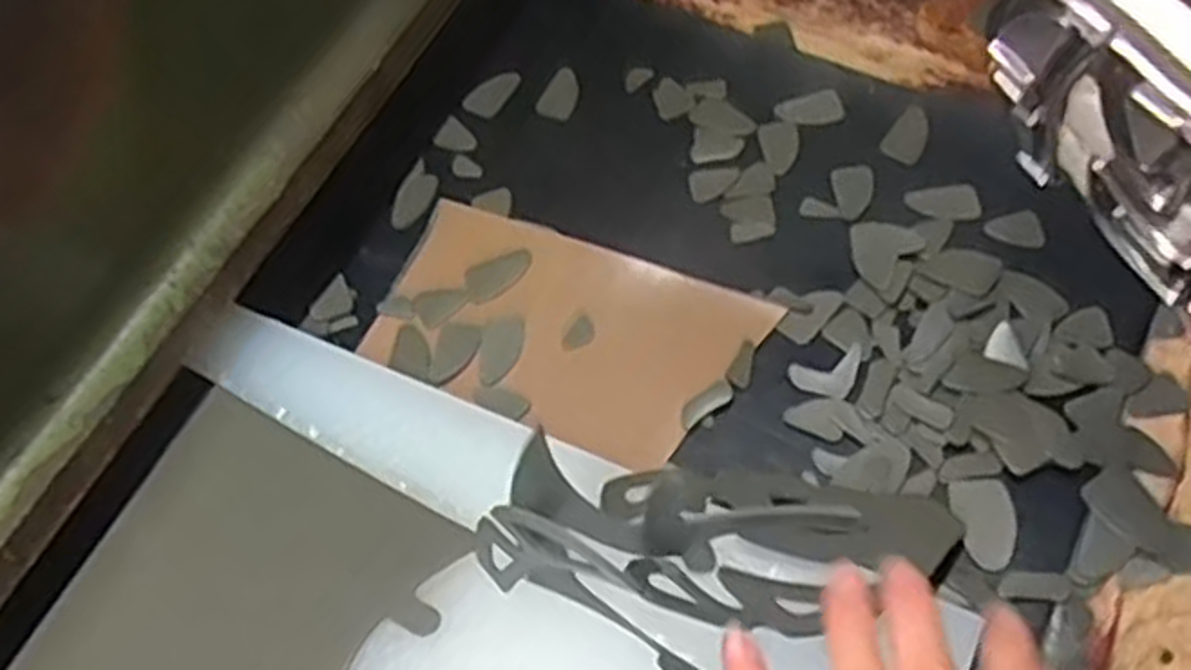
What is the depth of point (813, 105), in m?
0.603
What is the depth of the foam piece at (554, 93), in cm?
62.4
